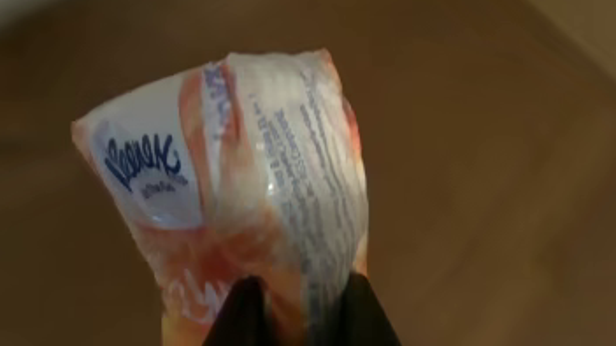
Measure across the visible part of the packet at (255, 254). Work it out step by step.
Physical size ~ 3.7 cm
Edges: (160, 288), (367, 215)
Size in pixels = sqrt((367 - 160)**2 + (288 - 215)**2) = 219 px
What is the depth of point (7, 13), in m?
0.360
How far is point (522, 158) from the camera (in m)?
0.397
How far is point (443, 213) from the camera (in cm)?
36.5
